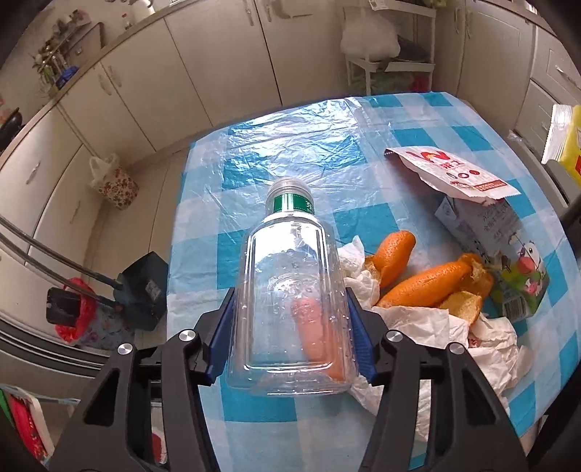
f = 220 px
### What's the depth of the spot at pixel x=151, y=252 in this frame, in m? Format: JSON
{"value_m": 0.752}

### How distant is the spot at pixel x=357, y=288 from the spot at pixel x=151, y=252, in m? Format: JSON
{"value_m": 0.844}

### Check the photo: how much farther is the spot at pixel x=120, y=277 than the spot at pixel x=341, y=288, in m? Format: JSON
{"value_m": 0.495}

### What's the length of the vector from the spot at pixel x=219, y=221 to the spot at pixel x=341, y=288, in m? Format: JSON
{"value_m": 0.154}

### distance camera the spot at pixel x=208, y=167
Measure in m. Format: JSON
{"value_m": 0.266}

